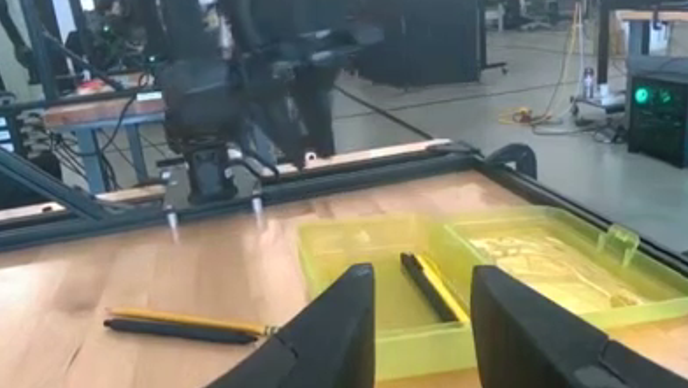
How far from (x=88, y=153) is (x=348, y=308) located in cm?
201.1

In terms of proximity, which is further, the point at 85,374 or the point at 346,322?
the point at 85,374

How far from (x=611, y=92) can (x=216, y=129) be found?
4257 millimetres

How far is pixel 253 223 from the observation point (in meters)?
0.696

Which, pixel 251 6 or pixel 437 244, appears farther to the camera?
pixel 437 244

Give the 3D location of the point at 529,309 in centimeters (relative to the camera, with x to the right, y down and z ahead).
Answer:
(2.7, 1.7, 8.1)

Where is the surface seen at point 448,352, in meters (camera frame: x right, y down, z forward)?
(0.069, 0.104, 0.366)

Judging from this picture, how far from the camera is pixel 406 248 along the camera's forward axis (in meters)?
0.560

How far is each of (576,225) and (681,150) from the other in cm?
326.7

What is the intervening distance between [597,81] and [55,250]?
433.8cm

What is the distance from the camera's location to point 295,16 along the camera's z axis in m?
0.405

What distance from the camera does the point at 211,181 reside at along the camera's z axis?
28.92 inches

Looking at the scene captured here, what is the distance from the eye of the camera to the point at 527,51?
5048 millimetres

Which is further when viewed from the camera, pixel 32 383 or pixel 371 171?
pixel 371 171

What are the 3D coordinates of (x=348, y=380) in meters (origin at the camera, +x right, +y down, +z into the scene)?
(0.001, 0.024, 0.072)

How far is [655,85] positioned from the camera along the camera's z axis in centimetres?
341.2

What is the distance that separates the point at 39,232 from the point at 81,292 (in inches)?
7.27

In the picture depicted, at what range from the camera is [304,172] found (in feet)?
2.635

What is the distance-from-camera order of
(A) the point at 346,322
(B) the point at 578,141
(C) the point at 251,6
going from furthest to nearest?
(B) the point at 578,141, (C) the point at 251,6, (A) the point at 346,322

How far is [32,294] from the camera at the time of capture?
1.887 ft

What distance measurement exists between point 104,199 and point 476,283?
74.2cm

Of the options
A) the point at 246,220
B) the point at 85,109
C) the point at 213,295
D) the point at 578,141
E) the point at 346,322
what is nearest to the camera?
the point at 346,322

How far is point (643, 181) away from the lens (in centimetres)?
309.7
